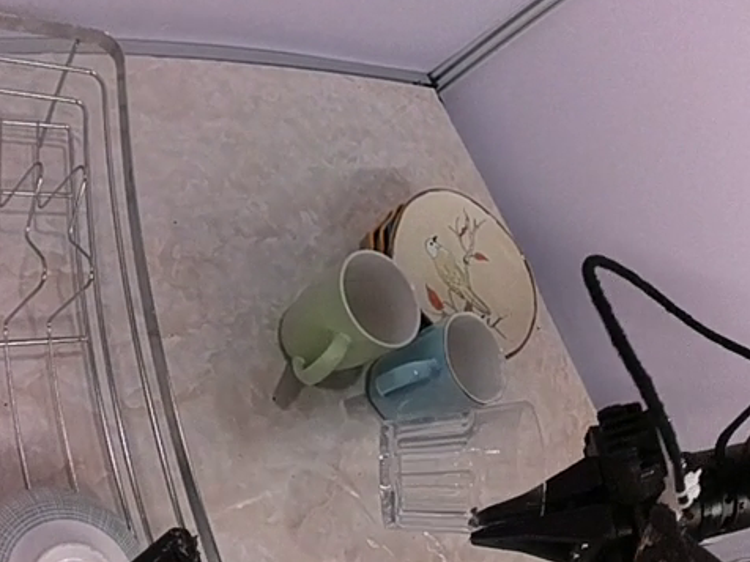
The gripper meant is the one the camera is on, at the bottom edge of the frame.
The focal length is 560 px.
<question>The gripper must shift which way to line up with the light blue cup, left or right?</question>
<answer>right</answer>
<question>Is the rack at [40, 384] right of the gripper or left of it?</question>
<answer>left</answer>
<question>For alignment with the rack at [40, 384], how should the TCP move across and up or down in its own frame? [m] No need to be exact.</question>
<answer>left 0.24 m; down 0.11 m</answer>
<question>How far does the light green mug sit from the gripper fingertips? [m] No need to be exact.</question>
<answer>~0.31 m</answer>
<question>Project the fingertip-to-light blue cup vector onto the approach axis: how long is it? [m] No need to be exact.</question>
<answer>~0.29 m</answer>
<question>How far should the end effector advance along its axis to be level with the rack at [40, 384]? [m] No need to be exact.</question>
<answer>~0.18 m</answer>
